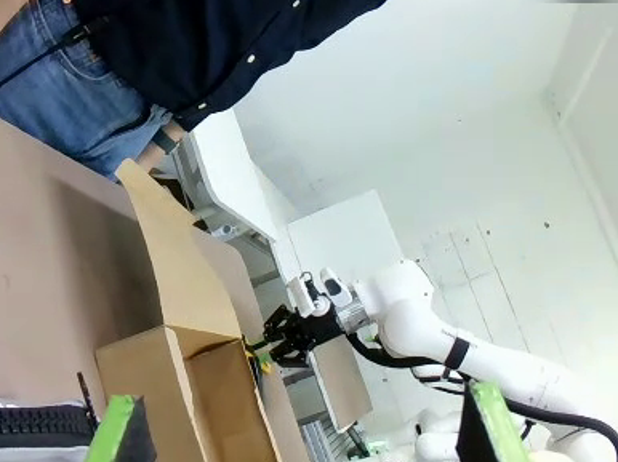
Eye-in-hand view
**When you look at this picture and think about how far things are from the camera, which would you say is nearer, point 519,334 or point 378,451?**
Point 378,451 is nearer.

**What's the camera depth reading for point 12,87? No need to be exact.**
Estimated at 64 centimetres.

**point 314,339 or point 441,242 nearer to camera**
Point 314,339, it seems.

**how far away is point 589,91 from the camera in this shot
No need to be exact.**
292 centimetres, roughly.

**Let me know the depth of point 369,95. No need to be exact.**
I'd say 290 centimetres.

